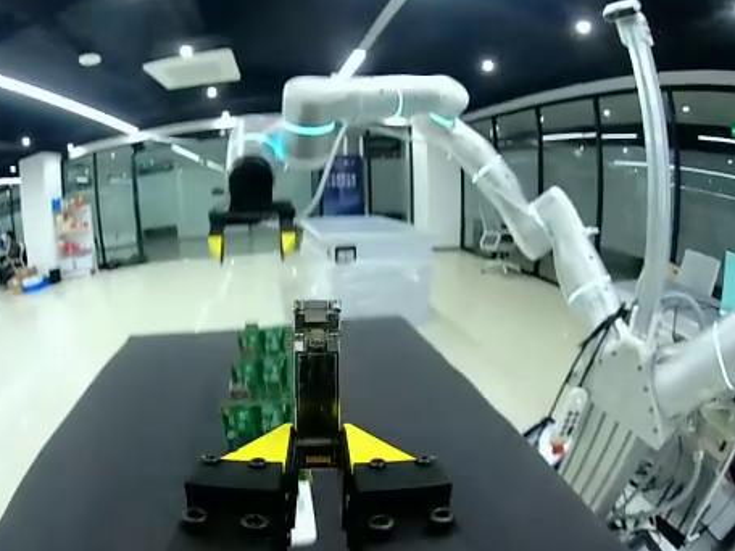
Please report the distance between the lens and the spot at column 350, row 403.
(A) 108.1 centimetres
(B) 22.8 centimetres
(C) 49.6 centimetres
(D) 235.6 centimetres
(C) 49.6 centimetres

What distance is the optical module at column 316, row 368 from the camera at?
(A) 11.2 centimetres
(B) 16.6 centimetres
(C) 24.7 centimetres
(A) 11.2 centimetres

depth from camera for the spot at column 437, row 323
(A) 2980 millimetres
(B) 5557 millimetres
(A) 2980 millimetres

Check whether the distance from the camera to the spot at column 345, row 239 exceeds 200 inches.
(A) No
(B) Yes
(A) No

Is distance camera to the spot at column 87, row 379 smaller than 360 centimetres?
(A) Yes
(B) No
(A) Yes

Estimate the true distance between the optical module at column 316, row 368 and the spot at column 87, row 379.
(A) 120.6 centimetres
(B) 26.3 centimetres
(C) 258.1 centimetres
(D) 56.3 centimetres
(C) 258.1 centimetres

